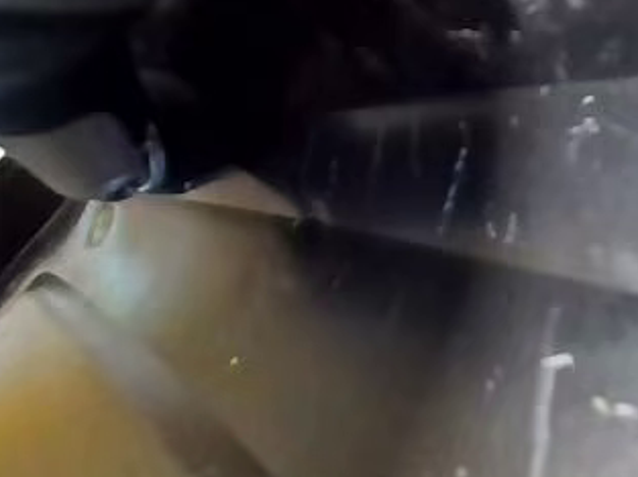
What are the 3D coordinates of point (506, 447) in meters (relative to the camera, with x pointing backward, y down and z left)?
(-0.058, 0.019, -0.017)

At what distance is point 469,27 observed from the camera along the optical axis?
71 millimetres

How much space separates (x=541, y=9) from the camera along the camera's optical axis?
0.211 ft

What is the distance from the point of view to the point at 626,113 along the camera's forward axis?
0.203 ft

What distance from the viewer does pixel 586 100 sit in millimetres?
66

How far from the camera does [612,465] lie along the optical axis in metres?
0.050

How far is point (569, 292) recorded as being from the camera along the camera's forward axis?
0.199 feet

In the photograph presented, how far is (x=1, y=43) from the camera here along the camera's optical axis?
0.069m

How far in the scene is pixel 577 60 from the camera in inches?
2.59

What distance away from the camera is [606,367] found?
55 millimetres
